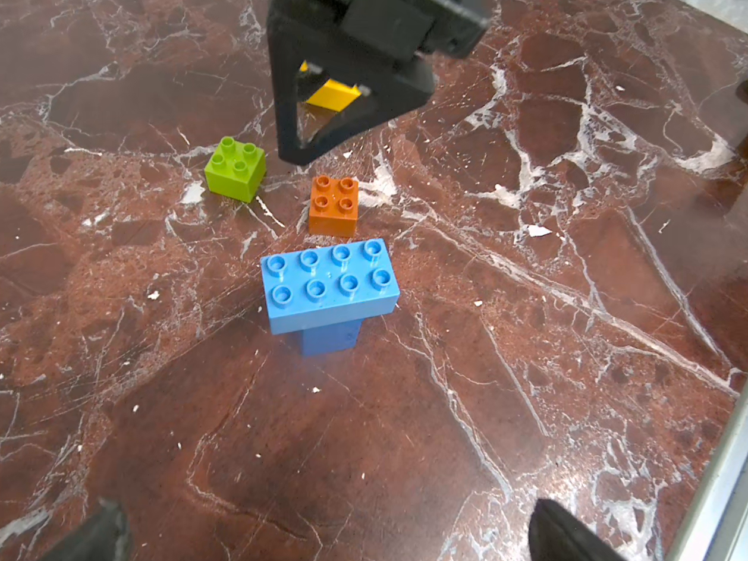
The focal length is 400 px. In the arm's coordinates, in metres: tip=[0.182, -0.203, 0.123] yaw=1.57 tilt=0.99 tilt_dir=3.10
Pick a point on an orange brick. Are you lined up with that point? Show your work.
Orange brick: at (332, 194)
Spot straight below the gripper: (313, 530)
Offset right in the picture ≈ 0.009 m
Offset up in the picture ≈ 0.184 m
Picture right, in the arm's axes = (cos(yaw), sin(yaw)) = (cos(1.57), sin(1.57)) = (0.001, 1.000)
Picture up, in the arm's axes = (-sin(yaw), cos(yaw)) = (-1.000, 0.001)
Move = offset right × picture right + offset up × picture up = 0.009 × (0.001, 1.000) + 0.184 × (-1.000, 0.001) = (-0.184, 0.009) m
Goal = tip + move = (0.182, -0.203) + (-0.184, 0.009) = (-0.002, -0.194) m
Length of the move = √((-0.184)² + 0.009²) = 0.184 m
Lined up (within 0.02 m)? 0.184 ≥ 0.02, so no
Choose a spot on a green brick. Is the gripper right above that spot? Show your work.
Green brick: at (236, 167)
Spot straight below the gripper: (313, 530)
Offset right in the picture ≈ -0.056 m
Offset up in the picture ≈ 0.200 m
Picture right, in the arm's axes = (cos(yaw), sin(yaw)) = (cos(1.57), sin(1.57)) = (0.001, 1.000)
Picture up, in the arm's axes = (-sin(yaw), cos(yaw)) = (-1.000, 0.001)
Move = offset right × picture right + offset up × picture up = -0.056 × (0.001, 1.000) + 0.200 × (-1.000, 0.001) = (-0.200, -0.056) m
Goal = tip + move = (0.182, -0.203) + (-0.200, -0.056) = (-0.018, -0.259) m
Length of the move = √((-0.200)² + (-0.056)²) = 0.208 m
Lined up (within 0.02 m)? 0.208 ≥ 0.02, so no
